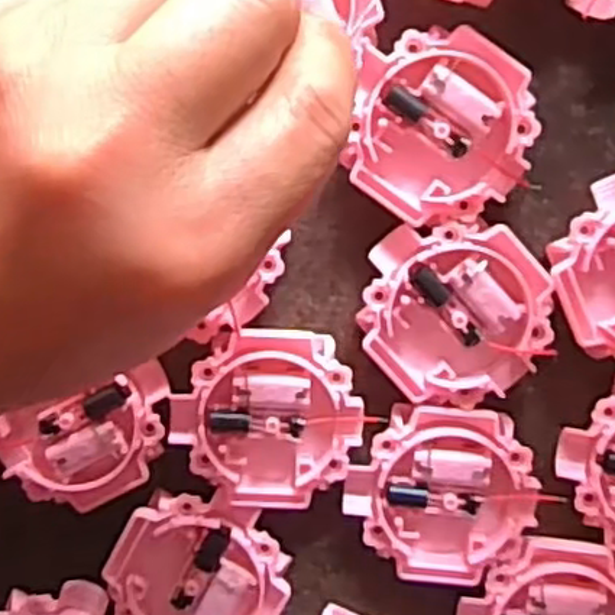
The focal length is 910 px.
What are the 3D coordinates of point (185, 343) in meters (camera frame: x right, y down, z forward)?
(-0.035, 0.010, 0.266)

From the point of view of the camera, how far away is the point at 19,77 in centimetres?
16.3

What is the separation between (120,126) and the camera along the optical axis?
0.158 m

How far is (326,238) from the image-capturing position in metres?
0.271

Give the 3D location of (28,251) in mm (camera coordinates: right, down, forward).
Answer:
(-51, -10, 167)

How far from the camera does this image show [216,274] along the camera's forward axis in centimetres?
16.7

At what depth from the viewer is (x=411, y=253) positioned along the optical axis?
261 mm

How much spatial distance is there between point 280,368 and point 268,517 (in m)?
0.048

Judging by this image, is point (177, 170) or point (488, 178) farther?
point (488, 178)

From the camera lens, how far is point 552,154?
0.875 ft

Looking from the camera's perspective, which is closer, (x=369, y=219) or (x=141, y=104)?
(x=141, y=104)

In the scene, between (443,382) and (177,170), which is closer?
(177,170)

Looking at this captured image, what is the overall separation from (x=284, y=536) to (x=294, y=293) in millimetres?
76

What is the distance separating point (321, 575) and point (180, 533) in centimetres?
4.8

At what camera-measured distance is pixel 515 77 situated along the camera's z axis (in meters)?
0.250

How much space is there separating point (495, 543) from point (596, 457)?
1.52 inches

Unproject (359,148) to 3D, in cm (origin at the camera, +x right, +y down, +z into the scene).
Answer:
(1.4, -4.4, 25.3)

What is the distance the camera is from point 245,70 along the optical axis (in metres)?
0.168

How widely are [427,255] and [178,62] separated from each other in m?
0.118

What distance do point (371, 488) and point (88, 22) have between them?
161 millimetres

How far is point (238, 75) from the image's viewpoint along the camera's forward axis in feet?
0.547
